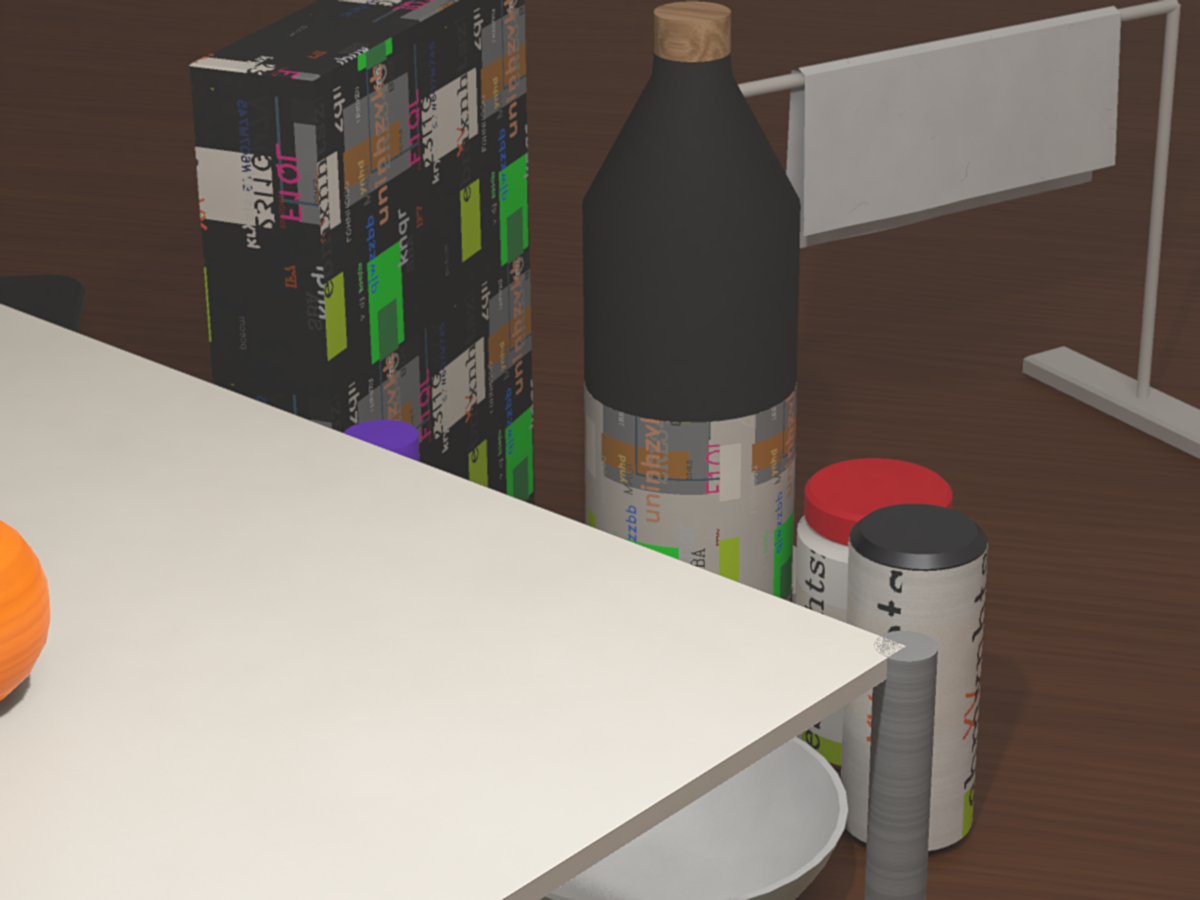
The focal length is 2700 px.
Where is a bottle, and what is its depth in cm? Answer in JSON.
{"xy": [693, 319], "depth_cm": 105.8}
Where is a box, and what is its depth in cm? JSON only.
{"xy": [376, 224], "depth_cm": 113.8}
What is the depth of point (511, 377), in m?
1.295
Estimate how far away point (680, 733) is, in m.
0.710
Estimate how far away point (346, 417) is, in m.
1.141
